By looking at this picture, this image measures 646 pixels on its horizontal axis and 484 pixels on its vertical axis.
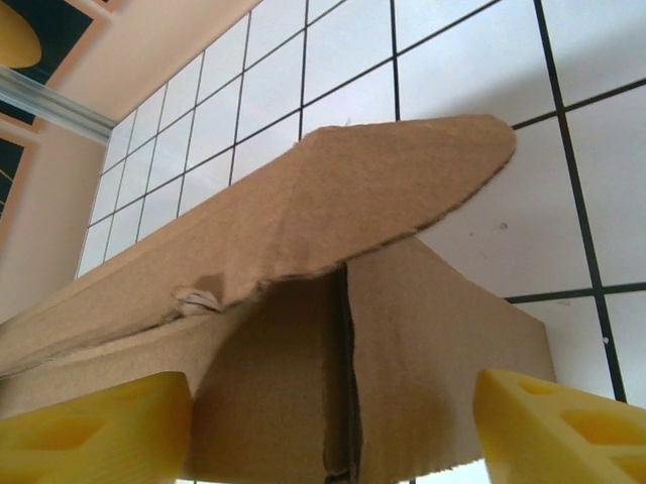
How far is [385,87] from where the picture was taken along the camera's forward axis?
1.011 feet

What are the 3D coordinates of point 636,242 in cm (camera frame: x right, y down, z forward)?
(14.1, -0.2, 17.8)

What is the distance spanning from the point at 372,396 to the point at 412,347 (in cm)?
2.0

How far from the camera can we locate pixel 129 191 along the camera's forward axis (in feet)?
1.965

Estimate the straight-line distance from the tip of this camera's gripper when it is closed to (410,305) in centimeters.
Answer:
2.8

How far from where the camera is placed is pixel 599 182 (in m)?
0.194

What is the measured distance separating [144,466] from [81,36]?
71.8 cm

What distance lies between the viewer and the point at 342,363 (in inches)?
2.87

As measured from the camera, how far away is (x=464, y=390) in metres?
0.105

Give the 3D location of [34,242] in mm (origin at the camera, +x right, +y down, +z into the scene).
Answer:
(-486, -6, 666)

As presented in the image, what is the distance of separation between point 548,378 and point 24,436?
18.5 cm

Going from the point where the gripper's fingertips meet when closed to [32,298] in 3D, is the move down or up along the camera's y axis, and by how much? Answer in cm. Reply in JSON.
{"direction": "down", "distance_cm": 5.2}

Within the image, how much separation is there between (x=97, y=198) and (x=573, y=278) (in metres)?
0.723

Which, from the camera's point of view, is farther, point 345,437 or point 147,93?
point 147,93

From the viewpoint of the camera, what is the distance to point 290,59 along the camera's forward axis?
1.337 ft

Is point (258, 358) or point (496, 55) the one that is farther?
point (496, 55)

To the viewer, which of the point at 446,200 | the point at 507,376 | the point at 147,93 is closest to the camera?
the point at 446,200

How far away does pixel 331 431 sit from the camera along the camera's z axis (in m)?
0.068

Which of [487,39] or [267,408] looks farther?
[487,39]

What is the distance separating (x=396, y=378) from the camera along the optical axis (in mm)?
81

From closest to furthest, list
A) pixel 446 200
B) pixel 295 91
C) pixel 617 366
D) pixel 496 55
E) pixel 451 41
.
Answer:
1. pixel 446 200
2. pixel 617 366
3. pixel 496 55
4. pixel 451 41
5. pixel 295 91

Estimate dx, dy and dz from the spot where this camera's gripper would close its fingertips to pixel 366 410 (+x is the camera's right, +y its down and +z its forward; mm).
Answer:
(6, -5, -22)

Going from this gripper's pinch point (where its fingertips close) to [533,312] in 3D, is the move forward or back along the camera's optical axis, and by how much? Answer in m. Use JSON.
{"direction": "forward", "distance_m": 0.104}

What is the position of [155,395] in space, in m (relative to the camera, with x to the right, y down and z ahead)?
(-0.033, 0.029, 0.078)

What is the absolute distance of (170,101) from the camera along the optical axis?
1.942ft

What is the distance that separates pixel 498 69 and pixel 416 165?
0.224 meters

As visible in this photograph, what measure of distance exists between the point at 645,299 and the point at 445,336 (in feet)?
0.415
